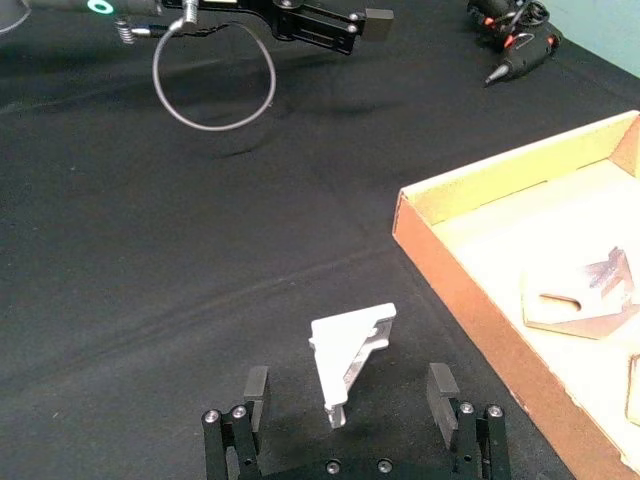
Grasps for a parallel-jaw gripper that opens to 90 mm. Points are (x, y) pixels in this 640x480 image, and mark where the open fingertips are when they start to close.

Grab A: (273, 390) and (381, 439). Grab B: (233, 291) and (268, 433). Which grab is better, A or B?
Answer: A

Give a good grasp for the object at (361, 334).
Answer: [[289, 358], [412, 358]]

